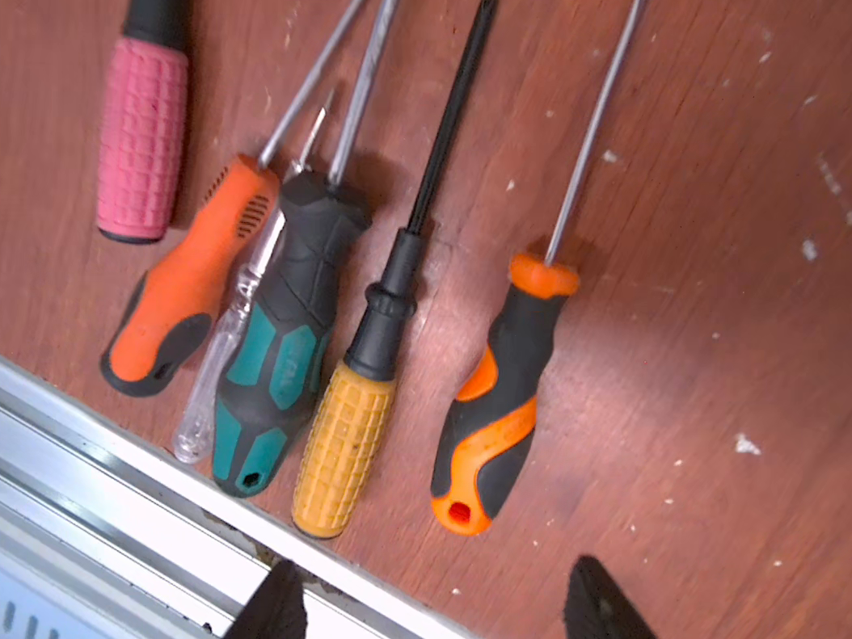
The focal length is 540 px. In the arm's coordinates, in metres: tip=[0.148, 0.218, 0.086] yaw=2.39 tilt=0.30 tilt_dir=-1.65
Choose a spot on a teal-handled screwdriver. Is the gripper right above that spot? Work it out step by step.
Teal-handled screwdriver: at (269, 387)
Spot straight below the gripper: (488, 432)
Offset right in the picture ≈ -0.065 m
Offset up in the picture ≈ 0.006 m
Picture right, in the arm's axes = (cos(yaw), sin(yaw)) = (cos(2.39), sin(2.39)) = (-0.731, 0.683)
Picture up, in the arm's axes = (-sin(yaw), cos(yaw)) = (-0.683, -0.731)
Move = offset right × picture right + offset up × picture up = -0.065 × (-0.731, 0.683) + 0.006 × (-0.683, -0.731) = (0.043, -0.049) m
Goal = tip + move = (0.148, 0.218) + (0.043, -0.049) = (0.191, 0.169) m
Distance to move = √(0.043² + (-0.049)²) = 0.065 m
Lined up (within 0.02 m)? 0.065 ≥ 0.02, so no
